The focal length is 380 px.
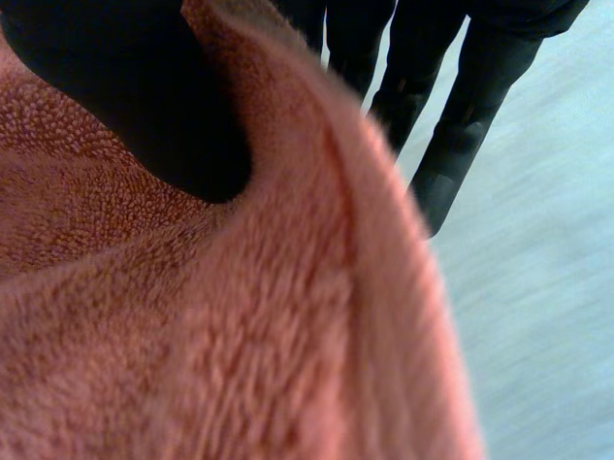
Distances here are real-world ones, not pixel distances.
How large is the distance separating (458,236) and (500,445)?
29.2 centimetres

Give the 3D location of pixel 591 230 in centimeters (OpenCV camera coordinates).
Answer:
(38.7, 0.1, 52.0)

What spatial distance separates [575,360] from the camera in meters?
0.517

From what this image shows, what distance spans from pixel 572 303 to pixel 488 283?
11.4 cm

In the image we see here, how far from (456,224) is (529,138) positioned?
0.513ft

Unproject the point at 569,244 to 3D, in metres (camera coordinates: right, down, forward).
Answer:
(0.359, 0.019, 0.522)

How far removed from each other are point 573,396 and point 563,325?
9.5 centimetres

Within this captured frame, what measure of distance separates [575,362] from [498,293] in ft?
0.446

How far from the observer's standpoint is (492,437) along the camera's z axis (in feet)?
1.715

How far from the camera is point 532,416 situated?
0.519 meters

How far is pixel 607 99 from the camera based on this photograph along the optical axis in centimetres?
52.3

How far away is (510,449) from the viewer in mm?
520

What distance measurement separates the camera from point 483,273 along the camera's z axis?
1.737 ft

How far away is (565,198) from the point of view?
52.4cm

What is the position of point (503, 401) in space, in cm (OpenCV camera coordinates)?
(26.9, 23.4, 52.3)

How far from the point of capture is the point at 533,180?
0.528 metres

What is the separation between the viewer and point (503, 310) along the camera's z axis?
1.726 ft

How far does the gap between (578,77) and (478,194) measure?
0.212 metres
